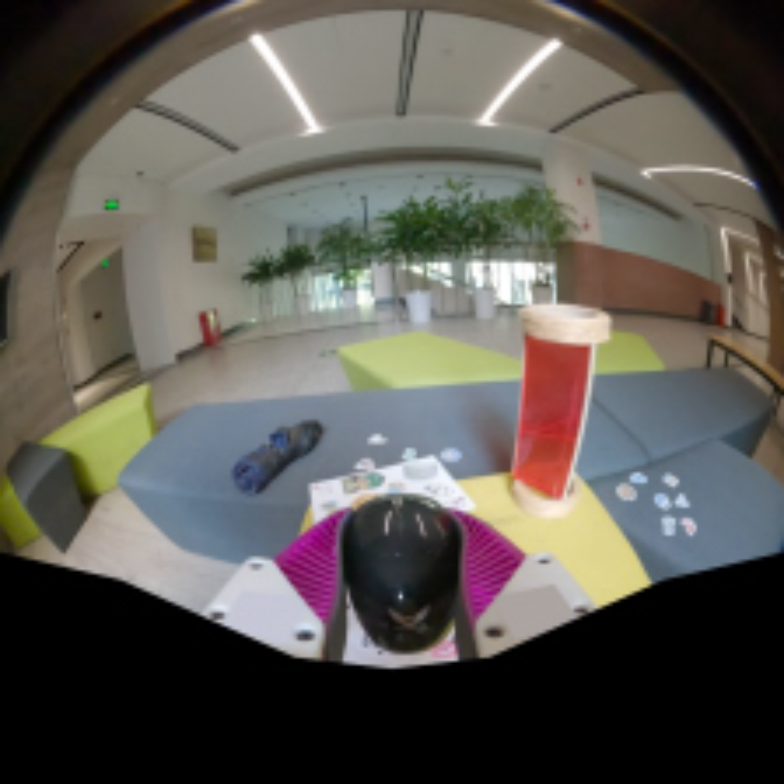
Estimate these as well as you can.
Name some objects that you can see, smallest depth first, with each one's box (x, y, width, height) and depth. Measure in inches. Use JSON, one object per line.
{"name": "small sticker", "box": [616, 483, 21, 17], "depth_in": 15.3}
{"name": "folded blue umbrella", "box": [231, 420, 91, 74], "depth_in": 19.7}
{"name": "green ottoman", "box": [336, 332, 329, 60], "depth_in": 45.9}
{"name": "framed picture", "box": [192, 228, 25, 34], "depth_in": 165.9}
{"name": "red fire extinguisher box", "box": [200, 308, 20, 38], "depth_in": 172.4}
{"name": "green potted plant", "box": [315, 220, 56, 88], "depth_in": 218.0}
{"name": "green potted plant", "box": [242, 248, 38, 74], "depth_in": 219.3}
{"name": "green potted plant", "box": [276, 245, 39, 70], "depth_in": 219.7}

